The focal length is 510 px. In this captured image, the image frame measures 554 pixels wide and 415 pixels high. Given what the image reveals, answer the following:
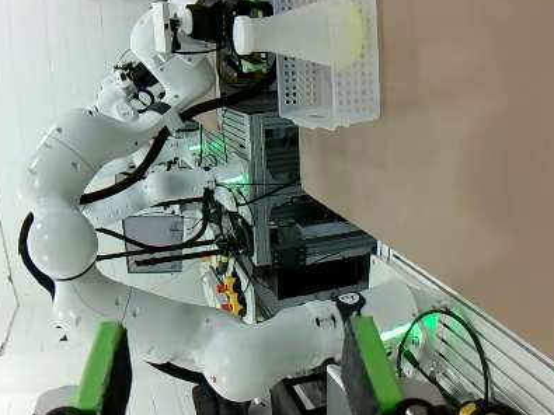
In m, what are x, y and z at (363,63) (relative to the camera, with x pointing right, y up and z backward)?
(0.117, 0.188, -0.645)

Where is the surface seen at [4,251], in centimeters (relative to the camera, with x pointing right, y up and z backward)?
(-248.5, -41.5, -417.8)

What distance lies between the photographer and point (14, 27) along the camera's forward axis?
3.82m

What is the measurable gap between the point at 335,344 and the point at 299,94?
1.372ft

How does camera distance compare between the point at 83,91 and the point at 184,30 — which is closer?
the point at 184,30

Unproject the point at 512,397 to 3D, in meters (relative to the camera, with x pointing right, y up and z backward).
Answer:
(0.350, -0.274, -0.652)

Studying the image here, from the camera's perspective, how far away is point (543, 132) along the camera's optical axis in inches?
16.02

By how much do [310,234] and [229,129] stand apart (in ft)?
1.85

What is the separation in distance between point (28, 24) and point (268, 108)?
3108mm

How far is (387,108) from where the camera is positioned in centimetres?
65.4

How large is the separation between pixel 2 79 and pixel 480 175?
14.415 ft

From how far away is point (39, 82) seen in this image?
4.02 m

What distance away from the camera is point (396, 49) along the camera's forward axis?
1.995 ft

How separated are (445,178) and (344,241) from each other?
5.392ft

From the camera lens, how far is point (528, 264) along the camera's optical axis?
0.44m

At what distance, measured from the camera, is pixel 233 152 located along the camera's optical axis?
2.03m

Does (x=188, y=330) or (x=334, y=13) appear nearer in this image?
(x=334, y=13)

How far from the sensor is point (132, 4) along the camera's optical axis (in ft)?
13.78

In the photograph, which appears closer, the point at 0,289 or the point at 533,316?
the point at 533,316

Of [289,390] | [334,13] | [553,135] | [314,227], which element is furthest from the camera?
[289,390]

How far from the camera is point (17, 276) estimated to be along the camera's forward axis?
4269mm

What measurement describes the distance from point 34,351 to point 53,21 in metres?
2.83

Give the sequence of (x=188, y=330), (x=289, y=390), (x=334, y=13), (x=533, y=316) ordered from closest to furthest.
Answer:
1. (x=533, y=316)
2. (x=334, y=13)
3. (x=188, y=330)
4. (x=289, y=390)
